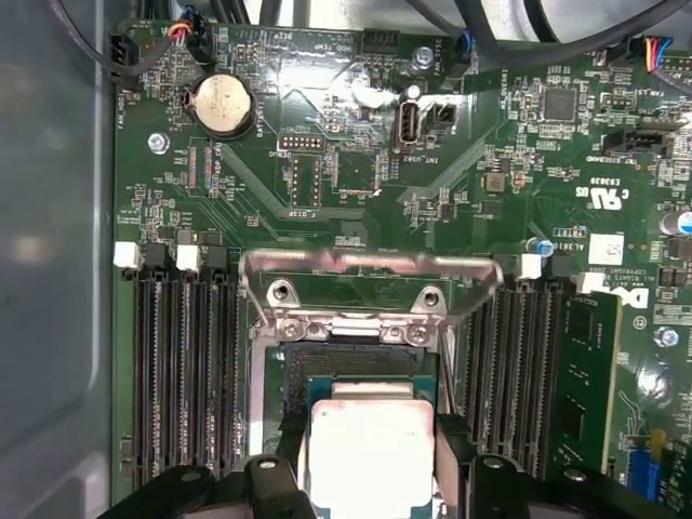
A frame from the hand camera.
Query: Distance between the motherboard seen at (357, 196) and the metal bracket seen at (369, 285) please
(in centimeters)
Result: The distance is about 3.4 cm.
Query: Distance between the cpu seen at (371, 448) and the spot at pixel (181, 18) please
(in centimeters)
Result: The distance is about 15.3 cm.
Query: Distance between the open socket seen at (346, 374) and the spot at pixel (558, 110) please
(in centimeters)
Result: The distance is about 12.8 cm.
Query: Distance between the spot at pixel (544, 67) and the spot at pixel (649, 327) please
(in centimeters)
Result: The distance is about 10.9 cm.
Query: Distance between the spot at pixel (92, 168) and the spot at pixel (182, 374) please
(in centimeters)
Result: The distance is about 8.2 cm.
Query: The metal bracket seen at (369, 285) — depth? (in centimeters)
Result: I'd say 16.4 cm.
